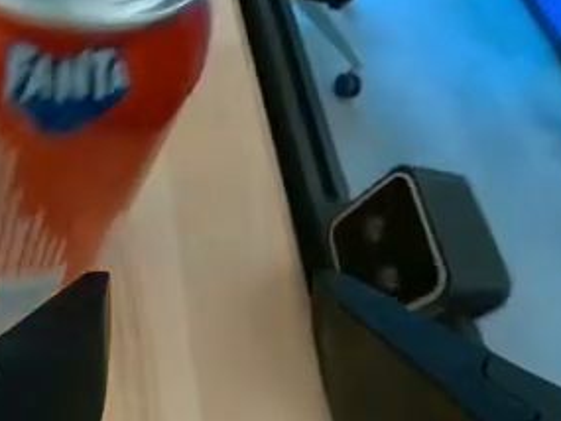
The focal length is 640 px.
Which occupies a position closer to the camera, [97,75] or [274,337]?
[97,75]

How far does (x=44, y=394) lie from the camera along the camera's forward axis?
0.203ft

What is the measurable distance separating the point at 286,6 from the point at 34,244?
9.12 inches

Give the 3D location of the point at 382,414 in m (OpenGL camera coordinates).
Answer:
(0.012, -0.026, -0.085)

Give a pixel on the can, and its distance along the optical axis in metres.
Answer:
(32, 73), 0.092 metres

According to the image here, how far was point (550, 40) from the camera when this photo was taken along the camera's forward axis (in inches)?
89.53

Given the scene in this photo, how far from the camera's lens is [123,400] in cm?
18.7

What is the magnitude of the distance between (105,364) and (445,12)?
2.17 metres

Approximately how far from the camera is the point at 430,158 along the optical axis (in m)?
1.66

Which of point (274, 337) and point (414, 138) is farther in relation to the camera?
point (414, 138)

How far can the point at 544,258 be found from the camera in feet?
5.35

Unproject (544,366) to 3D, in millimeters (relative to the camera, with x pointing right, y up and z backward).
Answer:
(522, -317, -1434)

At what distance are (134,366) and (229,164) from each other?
0.09 m

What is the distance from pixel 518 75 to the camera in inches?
80.89

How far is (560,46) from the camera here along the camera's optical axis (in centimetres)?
224.2

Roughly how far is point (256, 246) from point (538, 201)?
163.9 centimetres

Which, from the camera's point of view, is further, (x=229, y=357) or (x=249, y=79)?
(x=249, y=79)

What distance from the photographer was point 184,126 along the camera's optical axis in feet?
0.84
